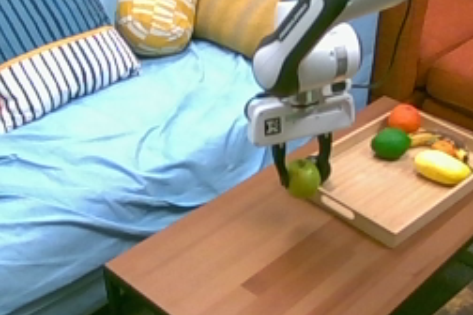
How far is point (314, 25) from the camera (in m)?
1.055
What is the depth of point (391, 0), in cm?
102.1
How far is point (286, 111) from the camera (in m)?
1.316
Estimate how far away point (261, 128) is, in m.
1.313
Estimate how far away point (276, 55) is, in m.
1.131
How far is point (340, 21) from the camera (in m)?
1.044
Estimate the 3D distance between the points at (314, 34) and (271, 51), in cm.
9.9
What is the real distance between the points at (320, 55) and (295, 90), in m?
0.068
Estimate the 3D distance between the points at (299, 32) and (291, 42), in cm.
2.3
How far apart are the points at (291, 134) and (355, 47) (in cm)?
21.8
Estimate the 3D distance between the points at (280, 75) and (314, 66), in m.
0.059
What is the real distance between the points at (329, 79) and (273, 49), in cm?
11.0
